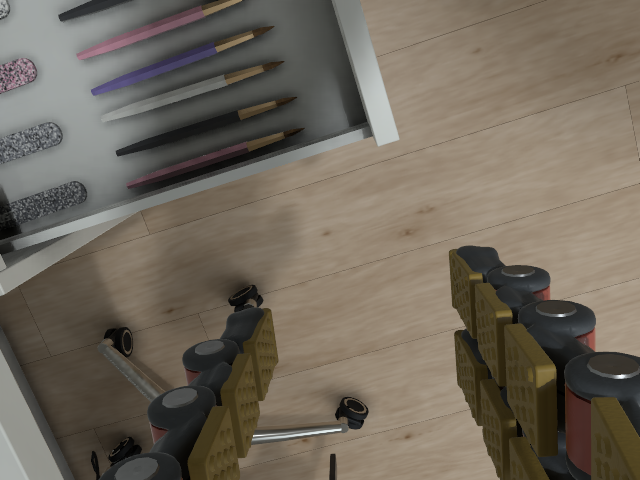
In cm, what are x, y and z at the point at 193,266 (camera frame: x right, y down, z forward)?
(-26.4, 5.5, 124.4)

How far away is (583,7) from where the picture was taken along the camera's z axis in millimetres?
1086

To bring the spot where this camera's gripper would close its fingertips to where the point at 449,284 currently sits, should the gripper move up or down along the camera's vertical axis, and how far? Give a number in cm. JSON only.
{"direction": "down", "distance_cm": 6.0}

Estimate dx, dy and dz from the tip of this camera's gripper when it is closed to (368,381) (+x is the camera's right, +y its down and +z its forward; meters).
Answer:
(0.093, 0.276, 1.129)

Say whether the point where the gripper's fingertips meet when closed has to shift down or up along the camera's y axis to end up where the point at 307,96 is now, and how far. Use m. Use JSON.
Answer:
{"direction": "up", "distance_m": 0.150}

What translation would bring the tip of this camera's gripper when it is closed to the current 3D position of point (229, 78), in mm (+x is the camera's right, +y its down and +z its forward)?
(-85, -162, 315)

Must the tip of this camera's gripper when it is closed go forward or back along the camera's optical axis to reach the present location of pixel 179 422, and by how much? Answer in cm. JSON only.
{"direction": "back", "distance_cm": 4.1}

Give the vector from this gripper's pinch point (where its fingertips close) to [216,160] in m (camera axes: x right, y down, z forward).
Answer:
(-0.099, -0.098, 0.334)

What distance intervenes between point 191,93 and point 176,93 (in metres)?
0.01

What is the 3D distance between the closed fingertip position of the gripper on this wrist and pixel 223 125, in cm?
36.2

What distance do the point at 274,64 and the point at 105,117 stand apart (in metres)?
0.15

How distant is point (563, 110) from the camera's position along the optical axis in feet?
3.72

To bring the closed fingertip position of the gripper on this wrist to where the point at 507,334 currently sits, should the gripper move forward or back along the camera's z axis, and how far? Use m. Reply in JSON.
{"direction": "back", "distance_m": 0.047}

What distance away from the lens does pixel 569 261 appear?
3.964 ft

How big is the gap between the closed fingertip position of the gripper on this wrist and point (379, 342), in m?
1.13

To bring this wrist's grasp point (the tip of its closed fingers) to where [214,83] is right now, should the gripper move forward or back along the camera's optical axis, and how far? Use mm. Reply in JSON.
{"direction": "forward", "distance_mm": 316}

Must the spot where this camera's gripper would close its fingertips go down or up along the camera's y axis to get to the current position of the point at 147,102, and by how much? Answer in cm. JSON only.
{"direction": "up", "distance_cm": 14.4}

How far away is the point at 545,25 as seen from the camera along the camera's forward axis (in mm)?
1097

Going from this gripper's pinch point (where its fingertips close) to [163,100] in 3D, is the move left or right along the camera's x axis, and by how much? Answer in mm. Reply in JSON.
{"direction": "left", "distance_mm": 140}
